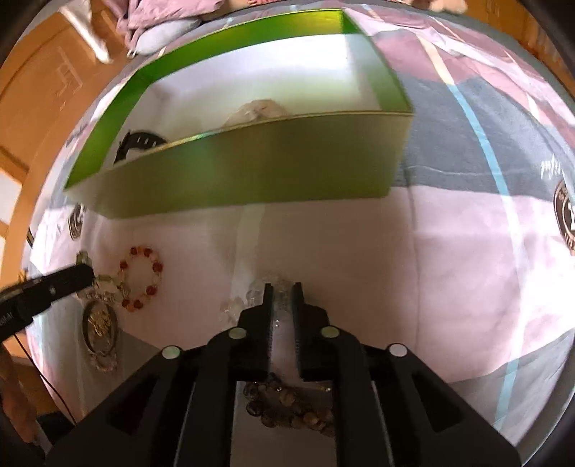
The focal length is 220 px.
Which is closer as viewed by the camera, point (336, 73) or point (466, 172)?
point (466, 172)

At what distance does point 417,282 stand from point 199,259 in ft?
0.48

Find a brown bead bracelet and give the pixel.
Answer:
[287,406]

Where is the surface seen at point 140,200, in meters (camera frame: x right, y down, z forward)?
(-0.114, -0.027, 0.148)

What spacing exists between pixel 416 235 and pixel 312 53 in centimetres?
23.2

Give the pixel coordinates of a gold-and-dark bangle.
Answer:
[99, 329]

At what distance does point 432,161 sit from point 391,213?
0.06 m

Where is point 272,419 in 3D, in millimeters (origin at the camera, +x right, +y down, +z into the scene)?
(-7, 110, 97)

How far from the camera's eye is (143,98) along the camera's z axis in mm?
216

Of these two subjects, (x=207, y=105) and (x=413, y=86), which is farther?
(x=207, y=105)

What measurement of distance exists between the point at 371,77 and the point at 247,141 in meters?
0.11

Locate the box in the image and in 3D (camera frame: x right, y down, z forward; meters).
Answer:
(252, 171), at (-0.017, -0.034, 0.116)

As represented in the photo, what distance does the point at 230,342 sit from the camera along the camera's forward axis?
72 millimetres

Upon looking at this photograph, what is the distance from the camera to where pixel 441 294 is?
106 millimetres

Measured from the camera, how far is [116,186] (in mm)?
125

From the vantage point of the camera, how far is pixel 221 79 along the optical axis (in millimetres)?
231

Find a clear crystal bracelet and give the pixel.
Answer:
[252, 298]

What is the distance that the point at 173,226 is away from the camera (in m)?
0.17

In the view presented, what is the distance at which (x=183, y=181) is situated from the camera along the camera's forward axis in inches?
4.91

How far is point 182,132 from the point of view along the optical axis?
210 mm

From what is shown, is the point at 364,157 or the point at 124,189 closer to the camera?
the point at 364,157
